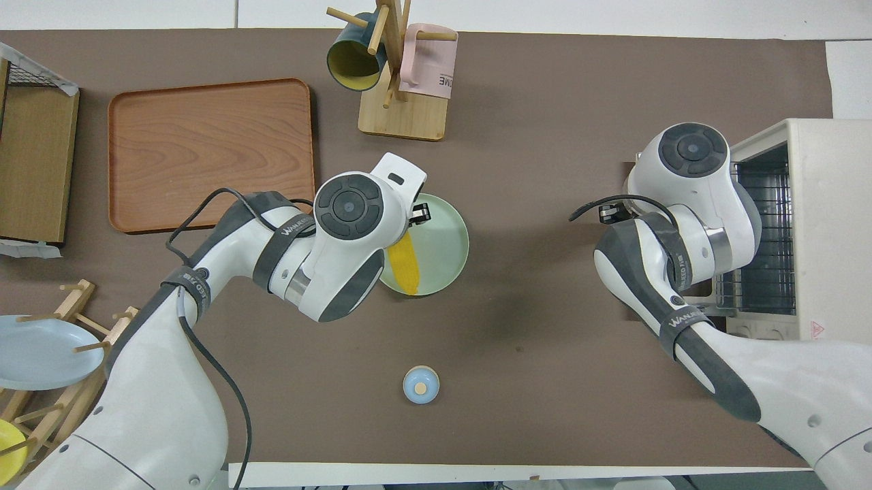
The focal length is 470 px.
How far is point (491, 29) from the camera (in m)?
0.886
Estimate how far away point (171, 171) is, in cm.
85.2
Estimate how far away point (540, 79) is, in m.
0.884
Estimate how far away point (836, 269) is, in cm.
65.0
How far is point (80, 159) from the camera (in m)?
0.867
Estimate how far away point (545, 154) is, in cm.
87.3
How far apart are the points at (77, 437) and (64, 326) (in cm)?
59.8
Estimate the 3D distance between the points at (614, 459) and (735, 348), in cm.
48.7
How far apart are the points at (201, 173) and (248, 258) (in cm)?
44.3
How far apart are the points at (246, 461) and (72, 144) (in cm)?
66.1
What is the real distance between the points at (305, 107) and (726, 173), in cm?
69.2
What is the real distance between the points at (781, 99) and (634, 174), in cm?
52.6
